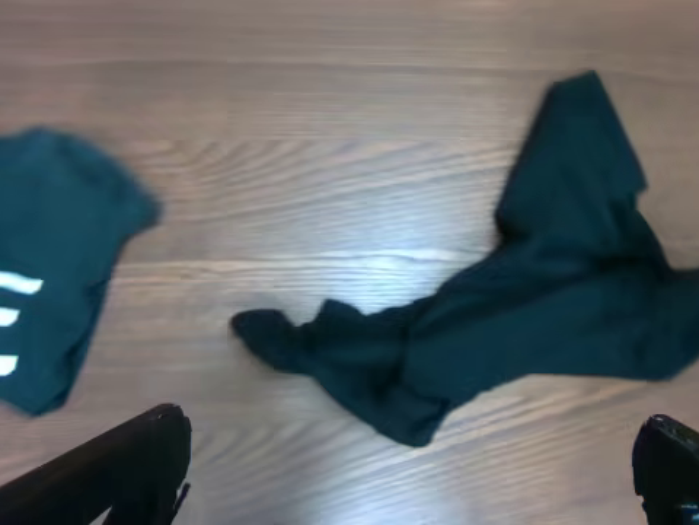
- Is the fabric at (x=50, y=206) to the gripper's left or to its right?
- Confirmed: left.
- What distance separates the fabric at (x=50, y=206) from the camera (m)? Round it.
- 0.40 m or so.
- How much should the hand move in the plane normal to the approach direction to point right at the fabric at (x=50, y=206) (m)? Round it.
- It's 0.31 m to the left and 0.06 m down in the gripper's frame.
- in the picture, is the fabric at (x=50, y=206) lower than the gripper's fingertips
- No.
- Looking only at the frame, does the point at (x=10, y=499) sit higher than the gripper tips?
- No.
